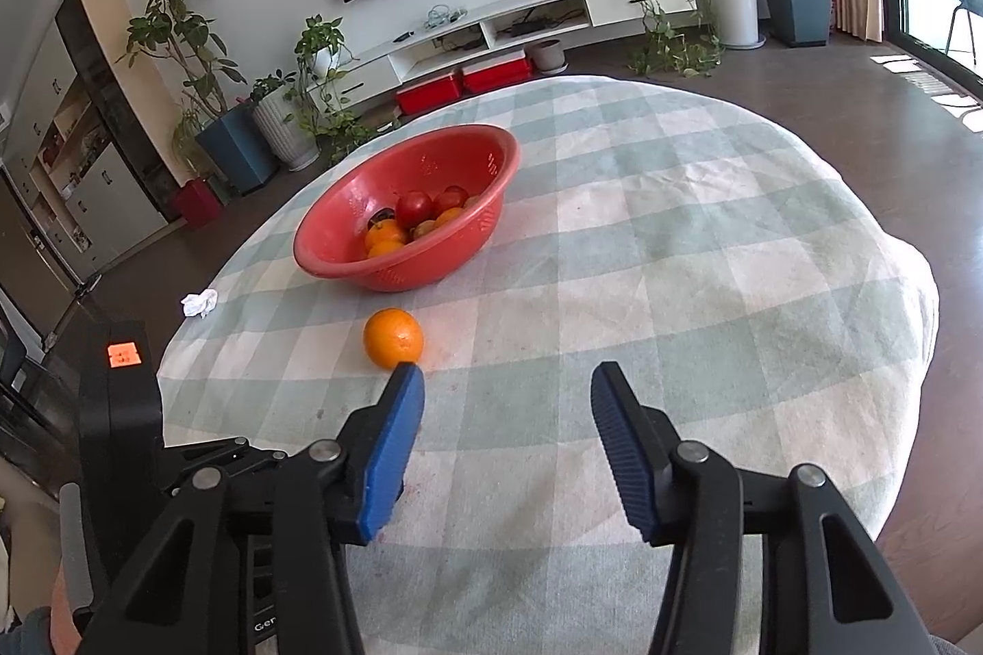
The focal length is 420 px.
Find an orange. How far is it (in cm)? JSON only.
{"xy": [390, 335], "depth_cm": 24.0}
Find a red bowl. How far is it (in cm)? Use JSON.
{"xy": [474, 155], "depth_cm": 36.7}
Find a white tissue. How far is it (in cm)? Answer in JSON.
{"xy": [196, 304], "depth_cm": 39.0}
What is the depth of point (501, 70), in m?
1.997
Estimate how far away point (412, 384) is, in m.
0.111
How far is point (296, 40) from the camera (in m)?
2.025
